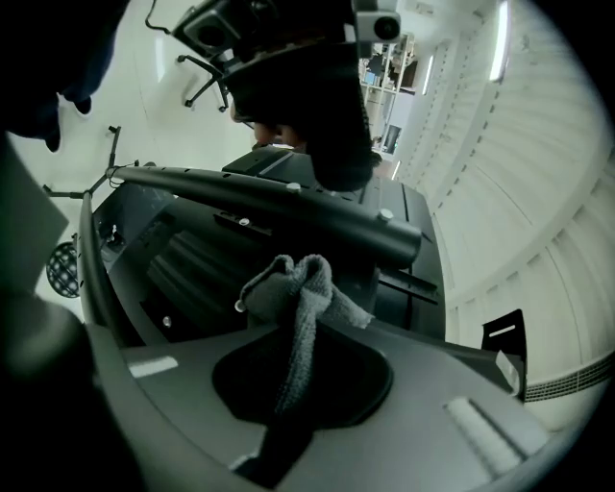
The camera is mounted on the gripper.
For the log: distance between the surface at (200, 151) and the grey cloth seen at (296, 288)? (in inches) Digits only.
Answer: 69.7
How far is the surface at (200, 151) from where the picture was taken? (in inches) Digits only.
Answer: 43.4
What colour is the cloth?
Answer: The cloth is grey.
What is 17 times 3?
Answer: 17 times 3 is 51.
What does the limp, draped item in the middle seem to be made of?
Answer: Woven or knitted fabric
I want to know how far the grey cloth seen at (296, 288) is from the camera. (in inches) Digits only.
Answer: 4.1
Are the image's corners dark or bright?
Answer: The corners are mostly dark, as in a fisheye view.
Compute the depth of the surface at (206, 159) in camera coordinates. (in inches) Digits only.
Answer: 47.2
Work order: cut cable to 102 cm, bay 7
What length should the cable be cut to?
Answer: The cable should be cut to 102 cm.
